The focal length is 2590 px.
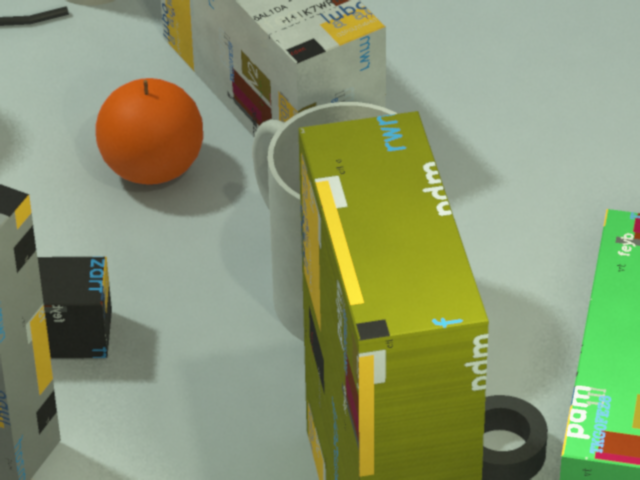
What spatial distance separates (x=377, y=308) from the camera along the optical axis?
47.55 inches

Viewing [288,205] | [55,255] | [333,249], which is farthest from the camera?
[55,255]

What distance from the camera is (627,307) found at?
1.240m

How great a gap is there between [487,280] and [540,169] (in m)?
0.104

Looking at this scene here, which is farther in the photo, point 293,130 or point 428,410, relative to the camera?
point 293,130

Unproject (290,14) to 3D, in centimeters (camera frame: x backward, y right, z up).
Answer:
(-156.4, -1.8, 13.6)

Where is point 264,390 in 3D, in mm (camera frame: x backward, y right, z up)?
(-1484, -32, -86)

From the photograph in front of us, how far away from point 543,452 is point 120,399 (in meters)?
0.244

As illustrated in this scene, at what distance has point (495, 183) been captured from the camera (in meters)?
1.604

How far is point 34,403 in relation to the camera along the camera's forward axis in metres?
1.409

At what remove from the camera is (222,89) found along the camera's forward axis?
5.419 ft

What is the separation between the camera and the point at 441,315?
1204mm

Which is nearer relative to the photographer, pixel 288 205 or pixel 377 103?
pixel 288 205

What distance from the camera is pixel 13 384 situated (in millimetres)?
1378

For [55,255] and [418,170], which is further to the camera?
[55,255]

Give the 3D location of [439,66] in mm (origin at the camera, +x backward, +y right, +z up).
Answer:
(-1684, 78, 113)

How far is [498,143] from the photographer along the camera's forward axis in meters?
1.631

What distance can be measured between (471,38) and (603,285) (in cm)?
48.0

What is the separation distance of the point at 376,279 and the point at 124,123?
386mm

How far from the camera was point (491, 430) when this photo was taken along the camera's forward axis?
145.9 cm

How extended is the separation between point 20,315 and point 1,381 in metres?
0.038

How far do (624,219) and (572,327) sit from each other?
0.240m

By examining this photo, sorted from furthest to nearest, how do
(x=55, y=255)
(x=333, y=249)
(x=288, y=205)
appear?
(x=55, y=255)
(x=288, y=205)
(x=333, y=249)
